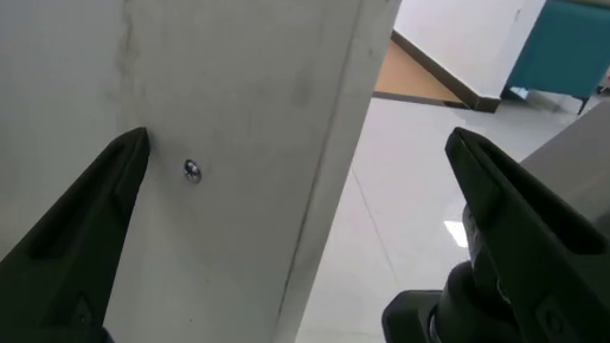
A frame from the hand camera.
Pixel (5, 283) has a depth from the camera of 66 millimeters.
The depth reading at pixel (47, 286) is 66 millimeters.
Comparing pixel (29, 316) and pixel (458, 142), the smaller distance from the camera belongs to pixel (29, 316).
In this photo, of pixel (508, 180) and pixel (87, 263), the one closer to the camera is pixel (87, 263).
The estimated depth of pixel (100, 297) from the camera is 85 millimeters.
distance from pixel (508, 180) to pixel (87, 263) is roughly 105 millimeters
